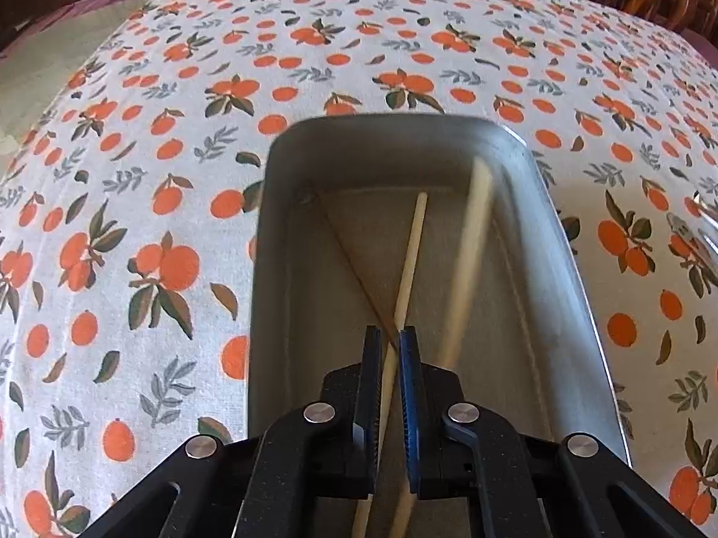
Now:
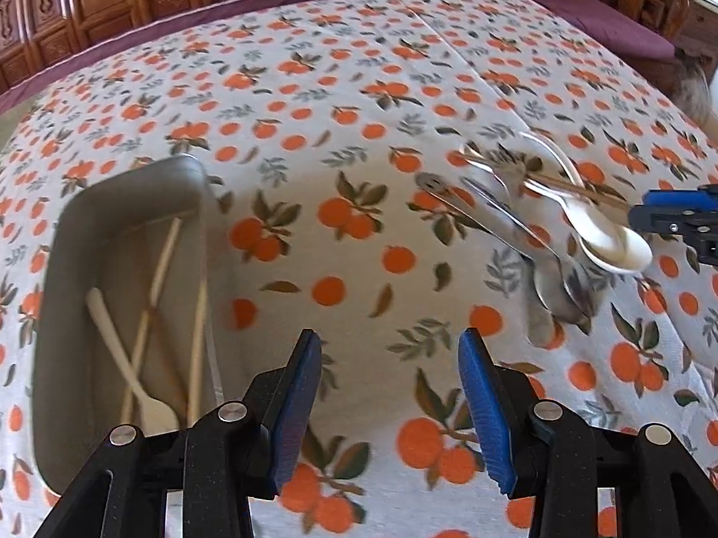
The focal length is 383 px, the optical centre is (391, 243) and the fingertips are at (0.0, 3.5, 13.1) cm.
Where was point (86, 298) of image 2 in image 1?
[281, 275]
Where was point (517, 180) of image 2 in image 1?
out of view
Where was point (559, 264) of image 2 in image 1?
out of view
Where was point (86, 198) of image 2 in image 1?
[315, 131]
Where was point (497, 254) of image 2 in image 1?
out of view
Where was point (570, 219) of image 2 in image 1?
out of view
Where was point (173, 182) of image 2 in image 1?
[452, 149]
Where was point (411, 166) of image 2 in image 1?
[662, 204]
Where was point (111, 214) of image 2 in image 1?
[327, 164]
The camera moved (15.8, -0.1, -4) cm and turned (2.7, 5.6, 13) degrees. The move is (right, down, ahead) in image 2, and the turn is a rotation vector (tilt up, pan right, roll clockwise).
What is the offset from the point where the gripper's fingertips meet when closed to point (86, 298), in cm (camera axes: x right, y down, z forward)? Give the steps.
Match in image 1: (281, 275)
Lens distortion: too large to triangulate
Depth ≈ 20.8 cm
Right of the camera ≈ -21.9 cm
Down from the camera ≈ 3.9 cm
Offset = (right, down, depth) - fingertips = (-21.9, 3.9, 20.8) - (0.0, 3.5, 13.1) = (-21.9, 0.4, 7.7) cm
Between the fingers? no
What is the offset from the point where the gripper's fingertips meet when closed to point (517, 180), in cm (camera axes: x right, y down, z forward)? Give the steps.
Match in image 1: out of view, so can't triangulate
Depth ≈ 27.4 cm
Right of the camera ≈ 9.5 cm
Down from the camera ≈ -4.8 cm
Offset = (right, down, depth) - fingertips = (9.5, -4.8, 27.4) - (0.0, 3.5, 13.1) = (9.5, -8.3, 14.3) cm
Between the fingers? no
